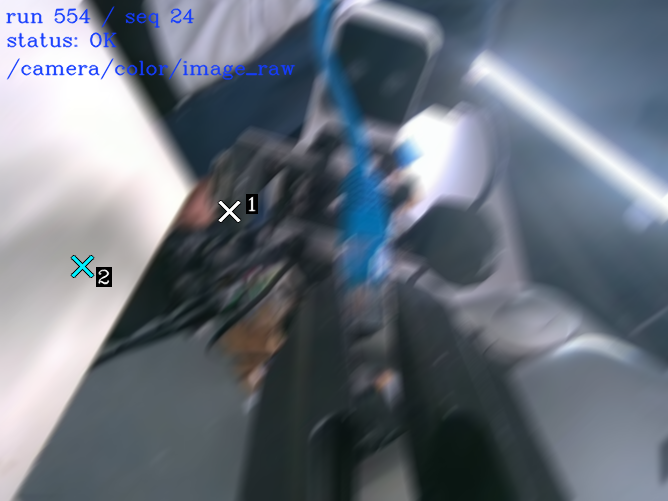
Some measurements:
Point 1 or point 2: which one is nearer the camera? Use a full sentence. Weighing point 1 against point 2 for camera distance, the nearer is point 1.
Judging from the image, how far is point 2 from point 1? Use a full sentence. A string stretched from point 2 to point 1 would measure 10.1 inches.
